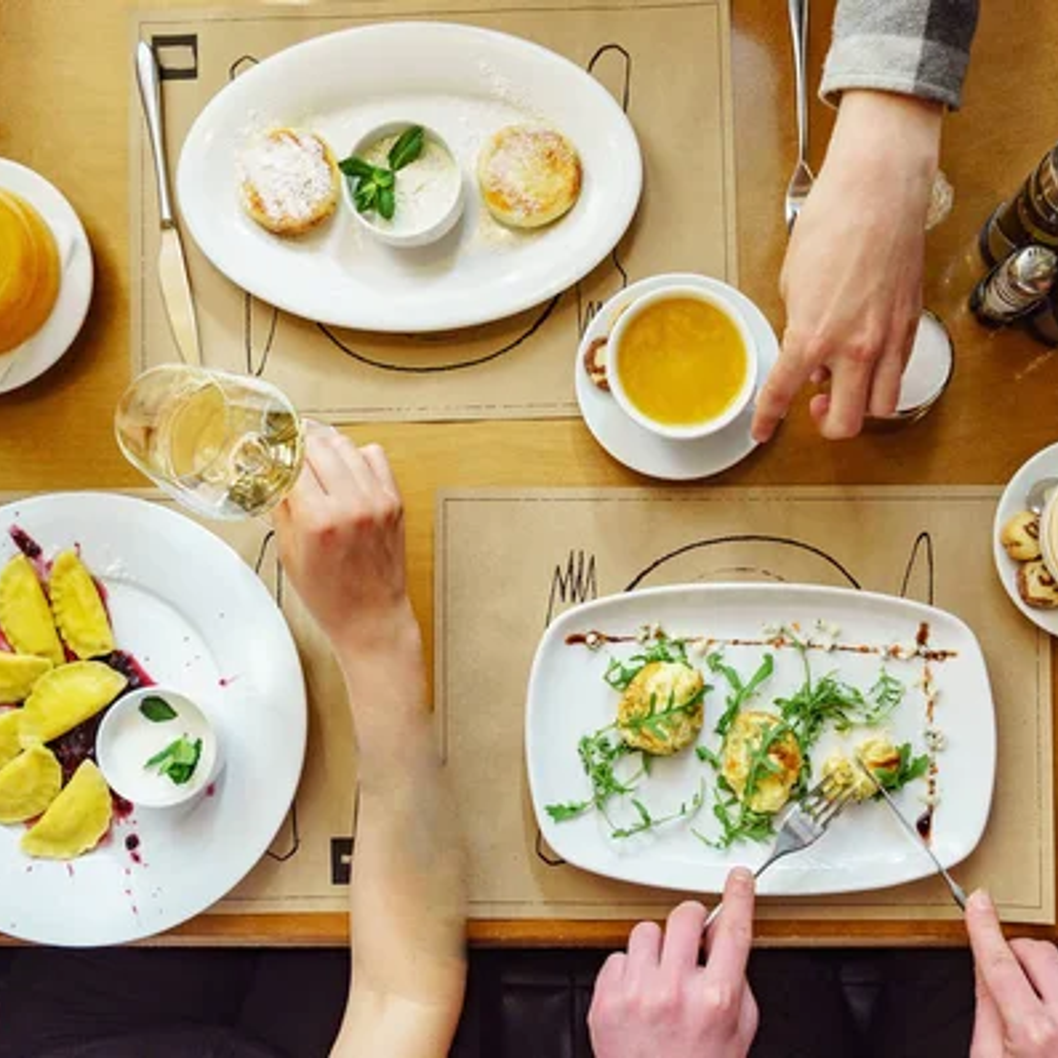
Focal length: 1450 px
### I want to know how far the white rectangular plate at (680, 776) is from the camera. (Unit: cm) A rough figure will do. Number only.
95

### How much distance separates the camera from the silver knife at (166, 219)? (Unit: cm) A rough figure will do. Number only.
96

### Find the depth of the white oval plate at (438, 102). (Unit: cm) A rough figure will do. Number only.
97

